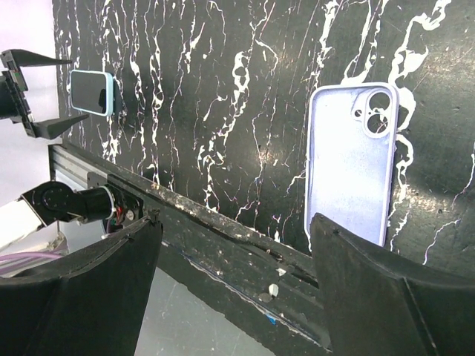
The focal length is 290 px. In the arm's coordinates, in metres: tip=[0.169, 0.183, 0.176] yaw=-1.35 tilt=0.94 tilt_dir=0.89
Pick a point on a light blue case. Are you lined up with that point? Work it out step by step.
Light blue case: at (350, 157)
Going straight down, the gripper lands at: (348, 179)
Offset right in the picture: about 0.000 m
Offset up in the picture: about 0.020 m
Picture right, in the arm's axes = (cos(yaw), sin(yaw)) = (cos(-1.35), sin(-1.35)) = (0.219, -0.976)
Picture up, in the arm's axes = (-sin(yaw), cos(yaw)) = (0.976, 0.219)
Move = offset right * picture right + offset up * picture up = 0.000 * (0.219, -0.976) + 0.020 * (0.976, 0.219) = (0.020, 0.004) m
New position = tip + move = (0.169, 0.183) + (0.020, 0.004) = (0.189, 0.187) m
Length of the move = sqrt(0.020^2 + 0.004^2) = 0.02040 m
Lined up (within 0.02 m)? 0.02040 >= 0.02, so no
